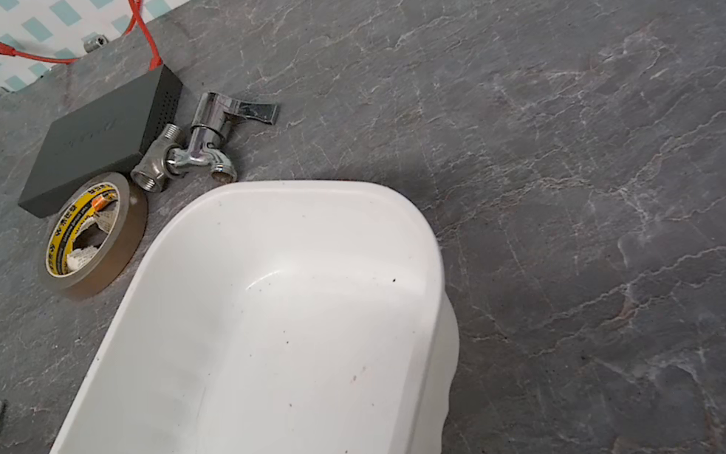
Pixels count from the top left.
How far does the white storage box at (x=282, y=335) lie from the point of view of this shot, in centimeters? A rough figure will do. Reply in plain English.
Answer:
As far as I can tell, the white storage box at (x=282, y=335) is 27 cm from the camera.
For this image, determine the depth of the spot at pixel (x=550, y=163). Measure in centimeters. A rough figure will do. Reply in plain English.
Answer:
Looking through the camera, the spot at pixel (x=550, y=163) is about 25 cm away.
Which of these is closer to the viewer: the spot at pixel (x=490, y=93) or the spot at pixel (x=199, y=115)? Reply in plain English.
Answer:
Of the spot at pixel (x=490, y=93) and the spot at pixel (x=199, y=115), the shallower in depth is the spot at pixel (x=490, y=93).
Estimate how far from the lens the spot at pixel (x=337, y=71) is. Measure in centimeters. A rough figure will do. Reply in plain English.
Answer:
Seen from the camera, the spot at pixel (x=337, y=71) lies at a depth of 37 cm.
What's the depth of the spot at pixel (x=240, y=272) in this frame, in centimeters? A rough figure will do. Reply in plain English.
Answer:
The z-distance from the camera to the spot at pixel (x=240, y=272) is 28 cm.
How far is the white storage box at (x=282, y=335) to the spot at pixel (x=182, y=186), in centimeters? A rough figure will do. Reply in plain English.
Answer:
A string stretched from the white storage box at (x=282, y=335) to the spot at pixel (x=182, y=186) would measure 18 cm.
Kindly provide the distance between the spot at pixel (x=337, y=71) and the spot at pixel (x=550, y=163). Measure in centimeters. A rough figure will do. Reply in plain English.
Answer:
The straight-line distance between the spot at pixel (x=337, y=71) and the spot at pixel (x=550, y=163) is 18 cm.
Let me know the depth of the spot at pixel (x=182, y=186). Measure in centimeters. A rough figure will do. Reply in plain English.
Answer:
Relative to the camera, the spot at pixel (x=182, y=186) sits at a depth of 39 cm.
